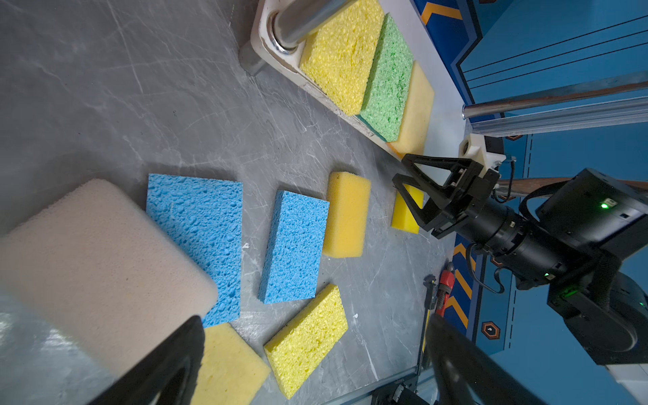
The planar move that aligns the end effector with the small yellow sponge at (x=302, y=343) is 14 millimeters left and 197 millimeters down.
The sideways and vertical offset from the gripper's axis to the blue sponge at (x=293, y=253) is 24 millimeters left and 90 millimeters down.
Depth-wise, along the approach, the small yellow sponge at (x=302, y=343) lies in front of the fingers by 120 millimeters.
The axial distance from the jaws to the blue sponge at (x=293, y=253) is 155 millimeters.
